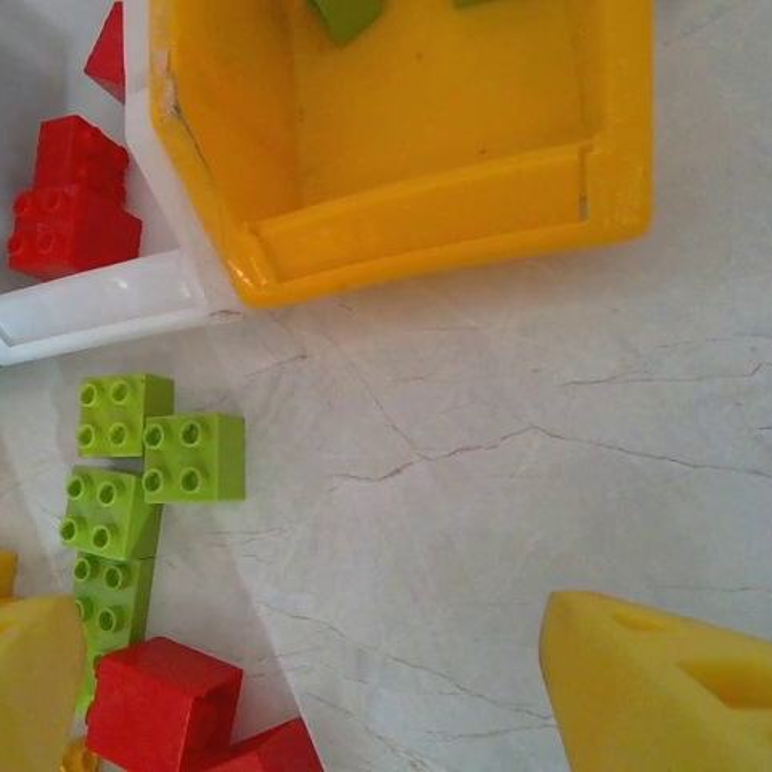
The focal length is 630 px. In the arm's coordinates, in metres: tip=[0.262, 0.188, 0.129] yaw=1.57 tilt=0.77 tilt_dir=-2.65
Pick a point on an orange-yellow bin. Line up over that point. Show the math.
Orange-yellow bin: at (473, 135)
Going straight down, the gripper lands at: (464, 567)
Gap right in the picture: about 0.013 m
Gap up in the picture: about 0.142 m
Picture right, in the arm's axes = (cos(yaw), sin(yaw)) = (cos(1.57), sin(1.57)) = (0.001, 1.000)
Picture up, in the arm's axes = (-sin(yaw), cos(yaw)) = (-1.000, 0.001)
Move = gap right * picture right + gap up * picture up = 0.013 * (0.001, 1.000) + 0.142 * (-1.000, 0.001) = (-0.142, 0.013) m
New position = tip + move = (0.262, 0.188) + (-0.142, 0.013) = (0.120, 0.201) m
Length of the move = sqrt((-0.142)^2 + 0.013^2) = 0.143 m
Lined up before the move (within 0.02 m)? 0.143 >= 0.02, so no
